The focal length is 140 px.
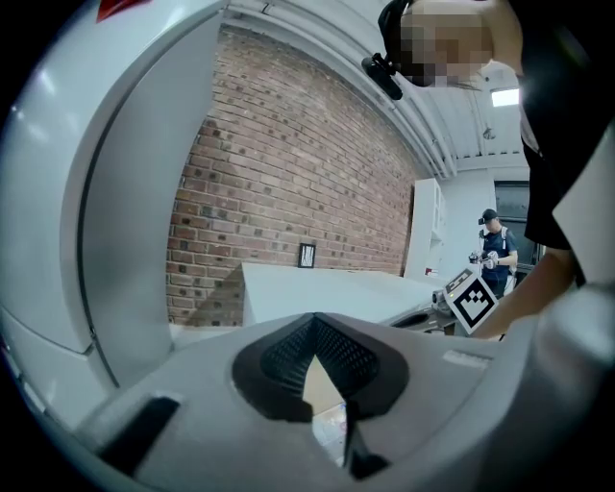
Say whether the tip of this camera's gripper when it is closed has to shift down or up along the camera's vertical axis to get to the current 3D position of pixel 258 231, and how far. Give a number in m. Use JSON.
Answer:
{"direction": "up", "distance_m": 0.118}

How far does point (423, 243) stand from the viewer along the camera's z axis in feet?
4.670

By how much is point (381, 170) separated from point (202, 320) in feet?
5.968

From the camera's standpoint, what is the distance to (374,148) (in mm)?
1187

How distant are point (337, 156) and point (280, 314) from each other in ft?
3.544

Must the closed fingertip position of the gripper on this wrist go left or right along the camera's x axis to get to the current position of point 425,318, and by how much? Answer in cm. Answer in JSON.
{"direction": "right", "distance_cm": 19.5}

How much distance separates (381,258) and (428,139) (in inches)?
70.25

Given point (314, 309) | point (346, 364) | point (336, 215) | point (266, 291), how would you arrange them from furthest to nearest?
point (336, 215), point (266, 291), point (314, 309), point (346, 364)

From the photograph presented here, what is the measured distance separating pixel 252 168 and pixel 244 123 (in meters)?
0.284

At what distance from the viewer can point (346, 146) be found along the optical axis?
3.305ft

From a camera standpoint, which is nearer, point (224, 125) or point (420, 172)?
point (224, 125)

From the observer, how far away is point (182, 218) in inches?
21.54

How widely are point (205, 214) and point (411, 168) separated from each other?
2341 mm

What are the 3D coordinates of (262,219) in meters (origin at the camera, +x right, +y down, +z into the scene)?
(-0.270, -0.128, 0.759)

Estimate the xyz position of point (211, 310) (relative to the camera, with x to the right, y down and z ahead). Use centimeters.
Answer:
(-54.2, 36.7, 64.8)

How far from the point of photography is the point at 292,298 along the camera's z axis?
1.426ft

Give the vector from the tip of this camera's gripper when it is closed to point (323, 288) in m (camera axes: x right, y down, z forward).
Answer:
(0.037, 0.136, 0.473)

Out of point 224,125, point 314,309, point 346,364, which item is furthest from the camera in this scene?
point 224,125

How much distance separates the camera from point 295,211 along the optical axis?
33.66 inches

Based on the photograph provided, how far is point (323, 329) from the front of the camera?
0.090 meters

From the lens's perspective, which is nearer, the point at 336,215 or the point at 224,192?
the point at 224,192

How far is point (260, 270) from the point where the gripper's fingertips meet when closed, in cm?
60.7

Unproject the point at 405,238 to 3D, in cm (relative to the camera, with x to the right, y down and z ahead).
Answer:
(114.9, -5.3, 162.1)

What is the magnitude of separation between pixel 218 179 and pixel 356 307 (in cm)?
83.2

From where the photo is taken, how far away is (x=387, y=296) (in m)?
0.592

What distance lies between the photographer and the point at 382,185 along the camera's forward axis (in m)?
1.289
